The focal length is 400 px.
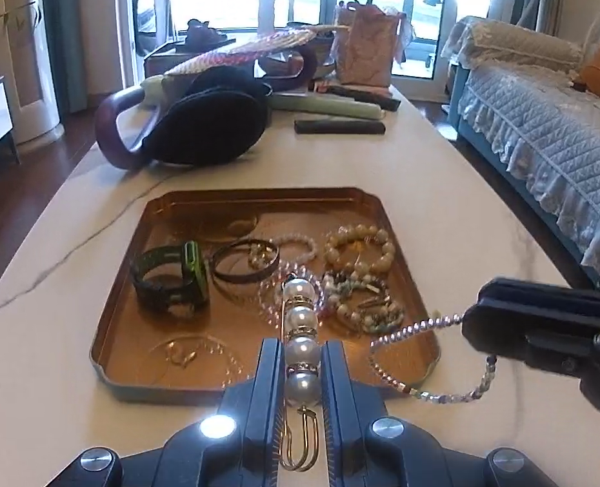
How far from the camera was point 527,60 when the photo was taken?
143.0cm

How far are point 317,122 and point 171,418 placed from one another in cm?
50.7

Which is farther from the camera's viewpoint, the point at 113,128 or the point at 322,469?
the point at 113,128

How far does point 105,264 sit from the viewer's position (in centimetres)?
35.1

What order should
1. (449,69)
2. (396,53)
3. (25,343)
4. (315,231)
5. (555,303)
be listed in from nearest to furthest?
(555,303) → (25,343) → (315,231) → (396,53) → (449,69)

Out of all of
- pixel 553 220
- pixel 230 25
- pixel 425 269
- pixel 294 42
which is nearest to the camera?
pixel 425 269

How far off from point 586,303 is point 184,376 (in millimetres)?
246

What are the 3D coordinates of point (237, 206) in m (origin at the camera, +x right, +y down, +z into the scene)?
(-0.069, -0.041, 0.433)

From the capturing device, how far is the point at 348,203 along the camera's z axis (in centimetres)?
44.5

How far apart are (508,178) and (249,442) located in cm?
143.7

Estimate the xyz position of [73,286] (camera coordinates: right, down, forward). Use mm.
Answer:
(-210, 39, 324)

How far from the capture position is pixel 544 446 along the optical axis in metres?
0.217

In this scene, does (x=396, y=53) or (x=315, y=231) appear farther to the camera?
(x=396, y=53)

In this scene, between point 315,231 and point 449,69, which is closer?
point 315,231

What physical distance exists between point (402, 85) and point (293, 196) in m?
2.081

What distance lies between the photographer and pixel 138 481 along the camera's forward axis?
65mm

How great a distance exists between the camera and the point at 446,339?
0.978 feet

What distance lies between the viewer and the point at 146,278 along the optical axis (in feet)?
1.082

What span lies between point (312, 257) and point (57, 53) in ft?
6.608

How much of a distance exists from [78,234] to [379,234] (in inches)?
12.60

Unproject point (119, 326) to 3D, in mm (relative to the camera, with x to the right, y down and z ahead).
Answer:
(-145, 67, 290)

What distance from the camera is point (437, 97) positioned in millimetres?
2225

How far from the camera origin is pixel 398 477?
0.067 m
